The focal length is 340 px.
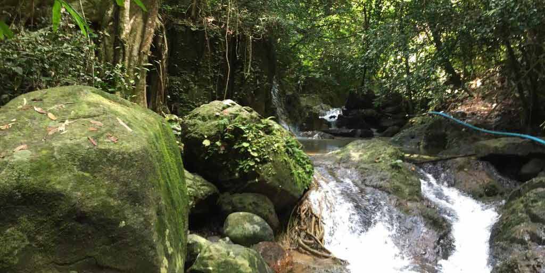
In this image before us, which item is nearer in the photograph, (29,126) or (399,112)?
(29,126)

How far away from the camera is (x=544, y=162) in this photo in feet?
22.7

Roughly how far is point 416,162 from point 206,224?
5.62 meters

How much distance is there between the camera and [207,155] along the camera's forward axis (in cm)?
507

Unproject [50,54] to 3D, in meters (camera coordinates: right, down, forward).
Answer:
(-2.44, -0.90, 3.70)

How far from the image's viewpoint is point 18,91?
3543mm

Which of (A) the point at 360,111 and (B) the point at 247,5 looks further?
(A) the point at 360,111

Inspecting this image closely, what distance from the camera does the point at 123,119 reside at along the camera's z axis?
2307 millimetres

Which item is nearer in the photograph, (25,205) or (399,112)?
(25,205)

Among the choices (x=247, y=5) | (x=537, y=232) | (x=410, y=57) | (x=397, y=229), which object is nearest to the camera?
(x=537, y=232)

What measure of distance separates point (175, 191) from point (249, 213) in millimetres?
2148

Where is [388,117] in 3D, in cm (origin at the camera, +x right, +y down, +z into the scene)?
(606, -99, 1756)

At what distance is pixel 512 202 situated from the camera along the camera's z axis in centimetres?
531

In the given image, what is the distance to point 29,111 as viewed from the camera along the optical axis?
7.20ft

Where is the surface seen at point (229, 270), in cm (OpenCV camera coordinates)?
(-41, 127, 318)

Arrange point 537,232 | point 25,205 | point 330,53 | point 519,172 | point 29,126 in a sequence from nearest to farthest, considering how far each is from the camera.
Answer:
point 25,205 < point 29,126 < point 537,232 < point 519,172 < point 330,53

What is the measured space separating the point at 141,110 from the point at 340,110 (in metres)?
19.0

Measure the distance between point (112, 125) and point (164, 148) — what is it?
0.56 metres

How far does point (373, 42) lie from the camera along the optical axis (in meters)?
9.18

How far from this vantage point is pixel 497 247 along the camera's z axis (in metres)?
4.64

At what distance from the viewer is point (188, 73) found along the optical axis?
9.74 metres

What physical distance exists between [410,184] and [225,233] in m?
4.01

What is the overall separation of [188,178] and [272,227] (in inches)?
57.3
